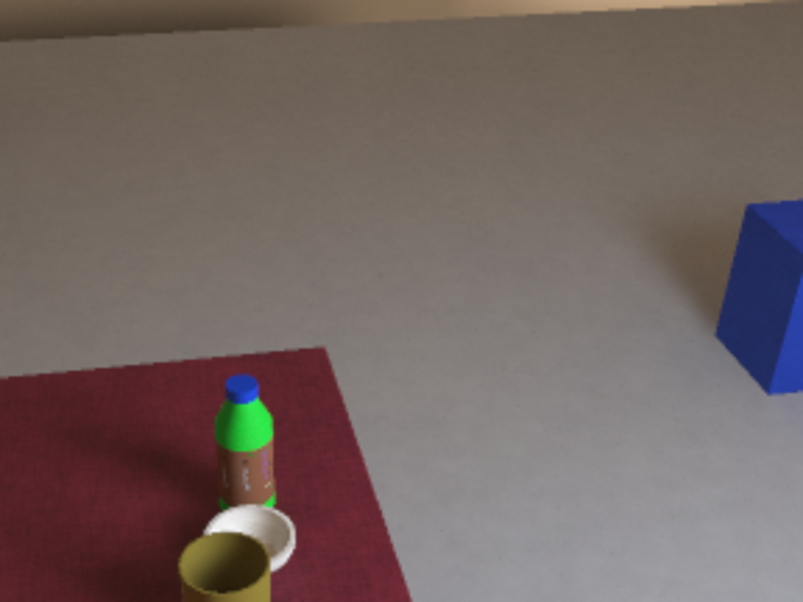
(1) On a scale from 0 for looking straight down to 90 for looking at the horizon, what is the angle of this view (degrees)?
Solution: 60
